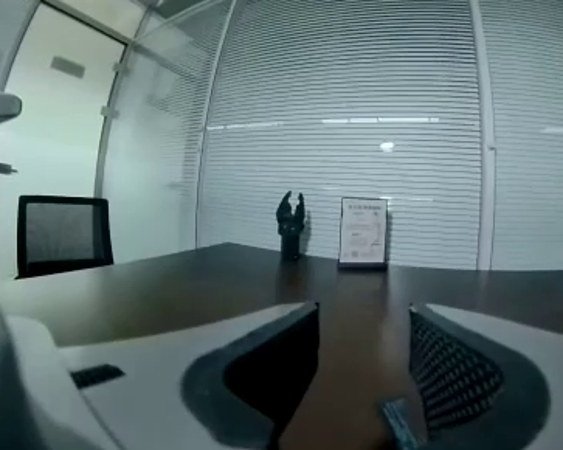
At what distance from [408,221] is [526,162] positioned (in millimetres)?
488

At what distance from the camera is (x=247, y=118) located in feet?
3.43

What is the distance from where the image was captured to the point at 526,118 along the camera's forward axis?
18.19 inches

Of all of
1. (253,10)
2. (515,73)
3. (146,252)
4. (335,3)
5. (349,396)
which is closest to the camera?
(349,396)

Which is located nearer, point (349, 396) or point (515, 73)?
point (349, 396)

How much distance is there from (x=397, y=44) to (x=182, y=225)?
53.12 inches

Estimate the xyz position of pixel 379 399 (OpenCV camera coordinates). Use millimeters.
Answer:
(95, 205, 227)

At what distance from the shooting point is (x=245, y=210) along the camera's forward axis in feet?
3.51

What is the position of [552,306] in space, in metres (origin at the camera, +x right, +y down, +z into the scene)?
(0.555, 0.215, 0.281)

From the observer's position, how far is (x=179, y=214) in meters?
1.31

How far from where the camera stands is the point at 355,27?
2.490ft

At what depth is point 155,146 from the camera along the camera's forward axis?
142.0cm

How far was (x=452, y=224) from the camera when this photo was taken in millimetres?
658

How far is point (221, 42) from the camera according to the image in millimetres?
1122

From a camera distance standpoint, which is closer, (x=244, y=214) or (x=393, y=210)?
(x=393, y=210)

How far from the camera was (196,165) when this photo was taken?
121.1cm

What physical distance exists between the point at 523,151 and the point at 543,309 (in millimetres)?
567

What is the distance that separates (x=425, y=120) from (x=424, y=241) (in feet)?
1.46

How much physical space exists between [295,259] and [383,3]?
1148 mm

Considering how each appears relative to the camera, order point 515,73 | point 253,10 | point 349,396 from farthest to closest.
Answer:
point 253,10, point 515,73, point 349,396

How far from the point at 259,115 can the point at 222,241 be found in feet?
1.96

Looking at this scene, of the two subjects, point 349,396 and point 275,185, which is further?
point 275,185

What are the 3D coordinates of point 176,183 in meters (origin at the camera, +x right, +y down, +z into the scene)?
(-0.587, -0.210, 1.315)
